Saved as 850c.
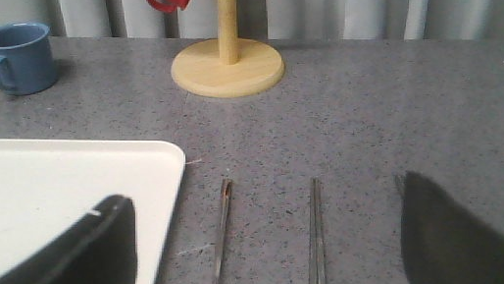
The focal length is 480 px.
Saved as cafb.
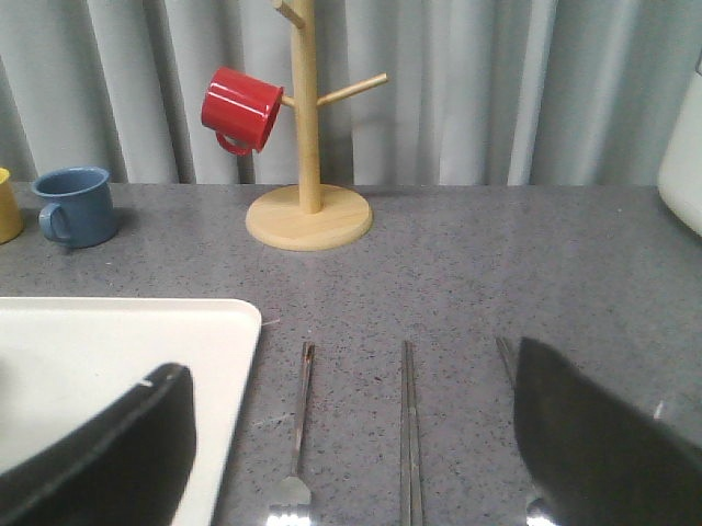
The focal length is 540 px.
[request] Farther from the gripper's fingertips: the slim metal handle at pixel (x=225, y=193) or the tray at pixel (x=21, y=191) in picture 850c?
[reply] The tray.
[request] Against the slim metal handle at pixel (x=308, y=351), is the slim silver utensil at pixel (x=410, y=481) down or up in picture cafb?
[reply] Down.
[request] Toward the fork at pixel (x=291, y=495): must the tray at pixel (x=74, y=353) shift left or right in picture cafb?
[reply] Right.
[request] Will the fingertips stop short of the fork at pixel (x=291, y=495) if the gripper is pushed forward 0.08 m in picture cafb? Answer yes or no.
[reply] Yes.
